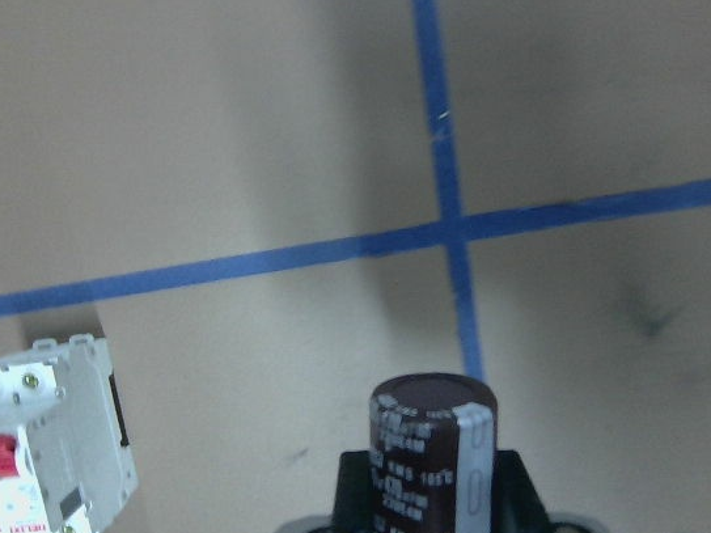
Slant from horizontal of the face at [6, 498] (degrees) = 7
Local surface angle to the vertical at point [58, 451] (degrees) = 7
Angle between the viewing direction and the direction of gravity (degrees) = 11
